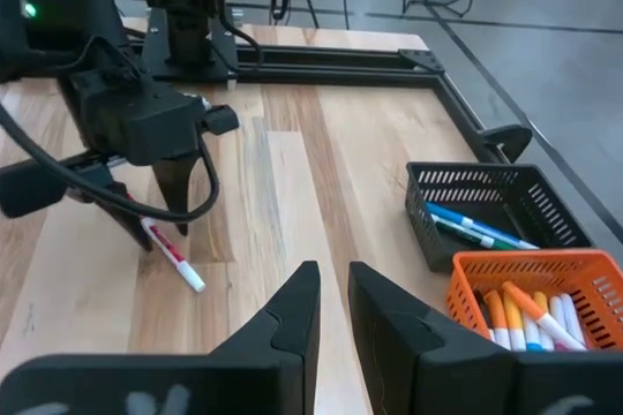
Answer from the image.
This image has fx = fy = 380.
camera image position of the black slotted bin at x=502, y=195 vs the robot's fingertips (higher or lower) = higher
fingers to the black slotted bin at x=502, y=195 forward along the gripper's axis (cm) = 30.7
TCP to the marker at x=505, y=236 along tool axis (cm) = 25.1
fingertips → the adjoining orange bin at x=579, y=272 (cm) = 34.4
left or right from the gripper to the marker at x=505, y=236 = right
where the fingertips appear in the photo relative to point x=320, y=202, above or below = below
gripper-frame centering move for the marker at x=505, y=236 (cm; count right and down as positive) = (+20.2, +10.4)
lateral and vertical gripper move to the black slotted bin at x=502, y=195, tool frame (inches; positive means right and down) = (+8.7, +3.1)
